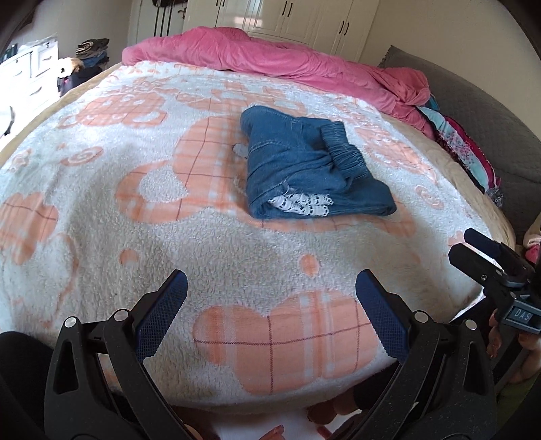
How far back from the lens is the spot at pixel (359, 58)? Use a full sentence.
From where the picture was taken, the spot at pixel (359, 58) is about 212.5 centimetres away.

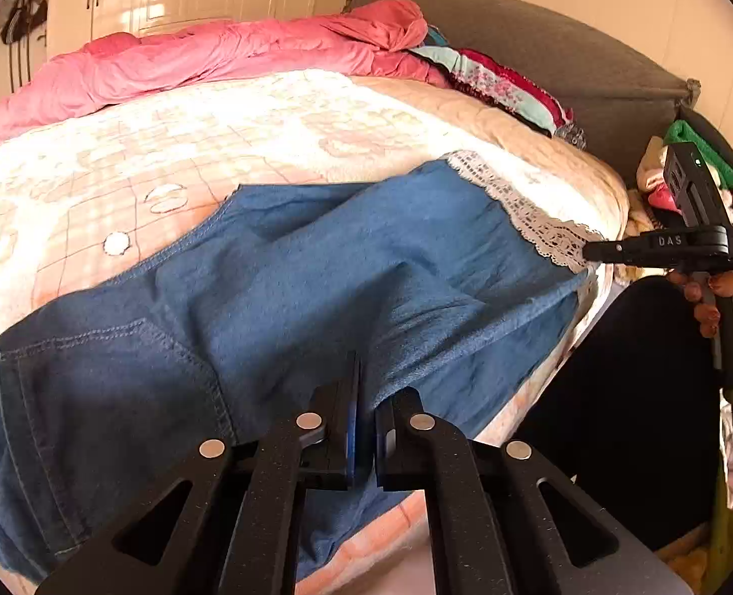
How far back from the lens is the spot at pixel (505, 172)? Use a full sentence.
From where the picture was taken, the spot at pixel (505, 172) is about 39.6 centimetres away.

